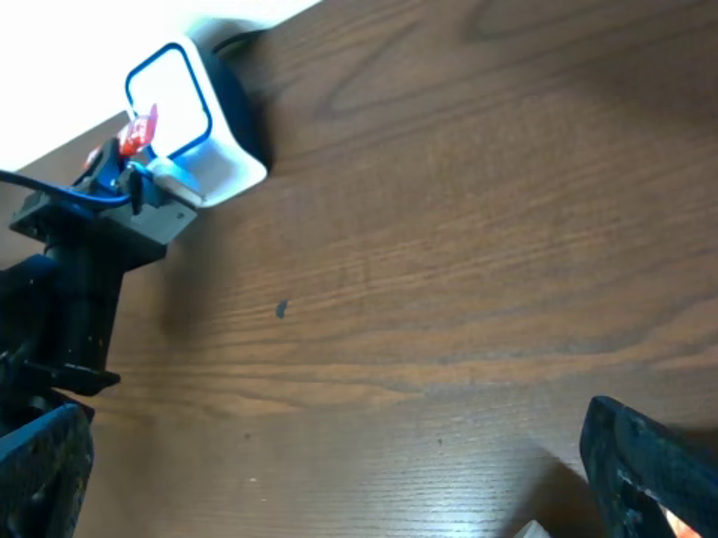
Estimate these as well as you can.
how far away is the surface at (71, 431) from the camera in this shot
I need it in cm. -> 8.6 cm.
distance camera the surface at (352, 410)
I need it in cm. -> 37.1 cm.
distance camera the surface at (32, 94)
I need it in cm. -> 49.0 cm.
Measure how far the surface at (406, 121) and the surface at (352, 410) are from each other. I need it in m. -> 0.227 m.
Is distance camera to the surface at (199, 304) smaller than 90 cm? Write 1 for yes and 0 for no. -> 1
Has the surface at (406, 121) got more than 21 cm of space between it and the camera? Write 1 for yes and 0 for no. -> 1
